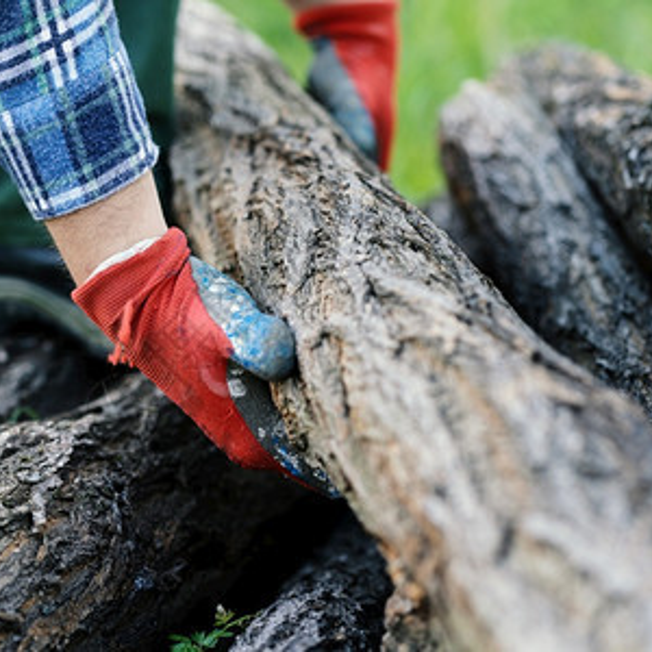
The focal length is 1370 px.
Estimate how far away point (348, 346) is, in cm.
77.1
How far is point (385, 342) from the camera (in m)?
0.756
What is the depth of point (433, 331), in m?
0.745
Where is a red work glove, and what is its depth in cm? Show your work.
Location: (192, 337)
Endpoints: (122, 261), (294, 474)
Size in pixels = sqrt((294 - 122)^2 + (474 - 261)^2) = 274 px
Physical size ≈ 16.7 cm
Distance = focal length * physical size / size in pixels = 1370 * 16.7 / 274 = 83.5 cm
